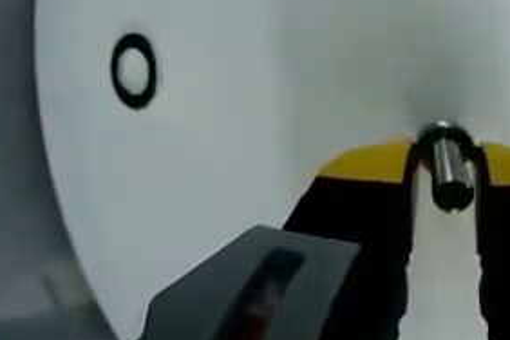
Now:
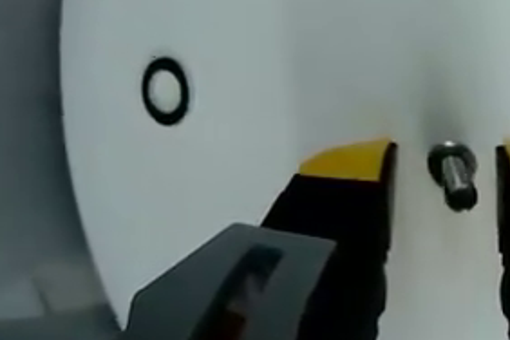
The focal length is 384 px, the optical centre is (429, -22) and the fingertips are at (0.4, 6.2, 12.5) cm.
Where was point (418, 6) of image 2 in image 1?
out of view
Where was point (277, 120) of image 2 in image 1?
[252, 100]
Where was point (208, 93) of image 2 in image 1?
[179, 72]
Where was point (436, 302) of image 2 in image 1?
[433, 303]
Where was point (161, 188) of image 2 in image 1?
[136, 177]
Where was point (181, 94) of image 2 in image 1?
[149, 73]
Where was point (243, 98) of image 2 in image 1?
[214, 76]
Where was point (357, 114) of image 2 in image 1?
[339, 94]
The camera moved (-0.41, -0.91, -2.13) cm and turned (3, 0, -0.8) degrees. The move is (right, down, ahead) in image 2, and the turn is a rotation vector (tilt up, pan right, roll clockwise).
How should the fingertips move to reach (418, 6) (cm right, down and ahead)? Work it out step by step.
Match in image 1: out of view, so can't triangulate
Depth: about 17.3 cm
Right of the camera = (x - centre x) * depth / focal length = (418 - 429) * 17.3 / 384 = -0.5 cm
Down from the camera = (y - centre y) * depth / focal length = (6 - (-22)) * 17.3 / 384 = 1.3 cm
Offset = (right, down, depth) - fingertips = (-0.5, 1.3, 17.3) - (0.4, 6.2, 12.5) = (-0.9, -4.9, 4.8) cm
Is that point where the fingertips would close? no
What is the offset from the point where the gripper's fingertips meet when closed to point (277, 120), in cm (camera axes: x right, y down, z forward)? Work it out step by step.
Match in image 1: (252, 100)
Lens distortion: too large to triangulate
Depth: about 15.7 cm
Right of the camera: about -6.9 cm
Down from the camera: about 6.5 cm
Offset = (right, down, depth) - fingertips = (-6.9, 6.5, 15.7) - (0.4, 6.2, 12.5) = (-7.3, 0.3, 3.2) cm
Is that point where the fingertips would close? no
